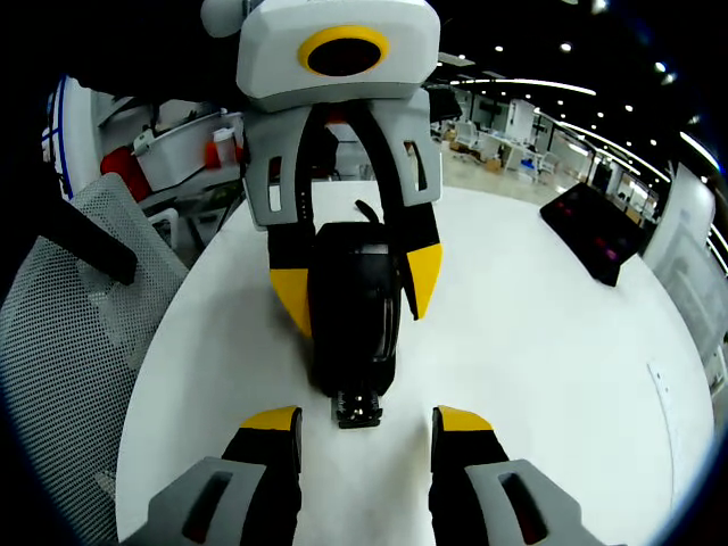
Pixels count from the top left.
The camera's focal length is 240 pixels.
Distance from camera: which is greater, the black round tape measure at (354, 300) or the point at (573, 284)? the point at (573, 284)
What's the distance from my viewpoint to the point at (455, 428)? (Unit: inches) about 3.3 inches
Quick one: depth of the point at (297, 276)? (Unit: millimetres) about 119 millimetres
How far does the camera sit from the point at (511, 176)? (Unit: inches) about 124.9 inches
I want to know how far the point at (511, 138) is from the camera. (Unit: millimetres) about 3548 millimetres
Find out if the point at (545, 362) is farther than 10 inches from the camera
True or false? false
